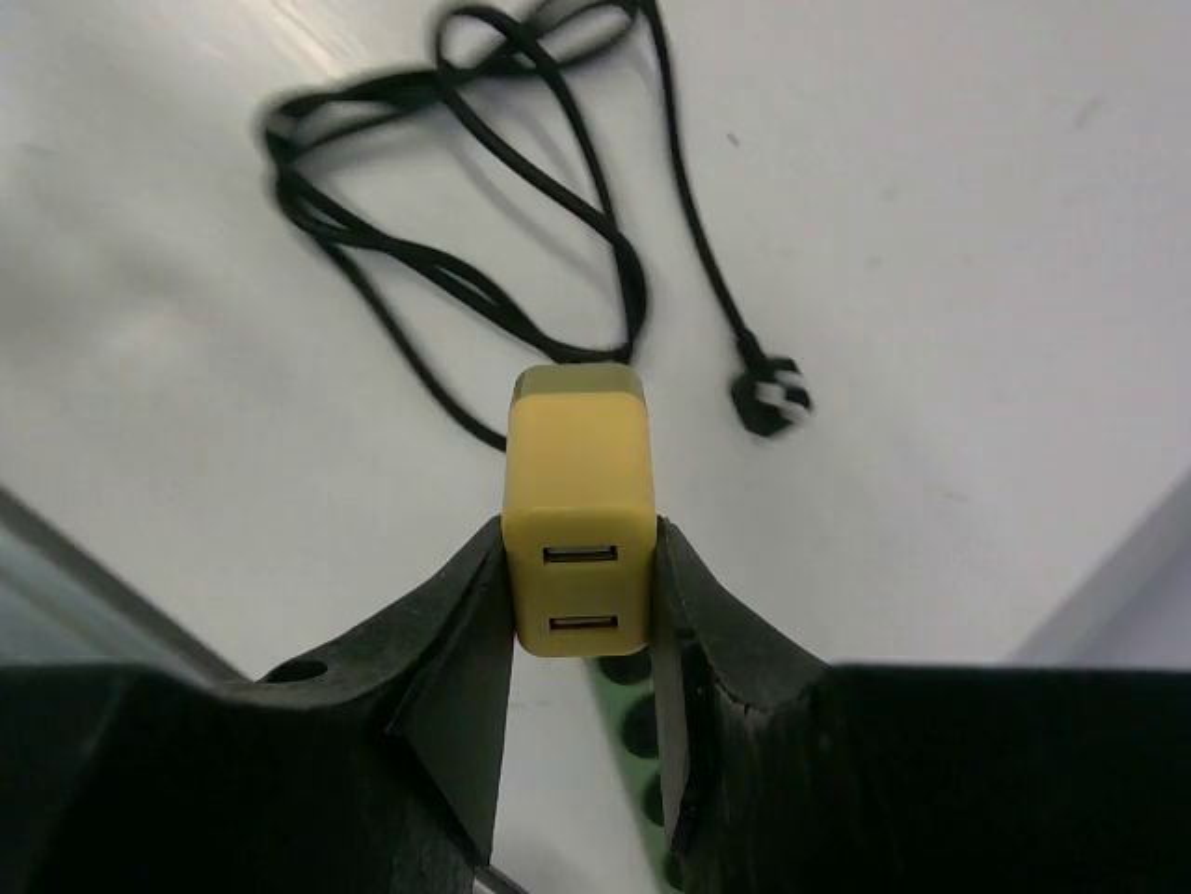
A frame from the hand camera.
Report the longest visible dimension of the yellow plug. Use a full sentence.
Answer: Based on the photo, the length of the yellow plug is estimated at 0.056 metres.
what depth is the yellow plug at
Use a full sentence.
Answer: Seen from the camera, the yellow plug lies at a depth of 0.123 metres.
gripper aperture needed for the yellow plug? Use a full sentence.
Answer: The width across the yellow plug works out to 0.026 metres.
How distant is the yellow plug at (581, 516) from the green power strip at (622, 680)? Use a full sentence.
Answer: distance from the green power strip at (622, 680) to the yellow plug at (581, 516) is roughly 0.273 metres
